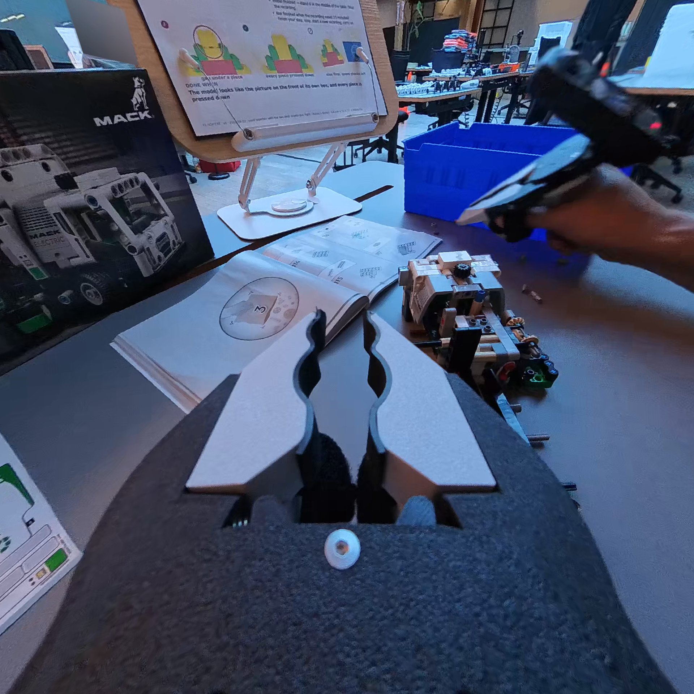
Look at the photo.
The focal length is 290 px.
What's the camera's distance to the spot at (565,378)?
Answer:
about 23.8 cm
How long would a straight line from the spot at (565,378) to the spot at (27,516) be?
Answer:
about 38.5 cm
Now determine: the spot at (168,33) or the spot at (210,190), which is farther from the camera?
Answer:
the spot at (210,190)
How far is the spot at (27,516) from where the picture was taken?
Answer:
about 17.6 cm
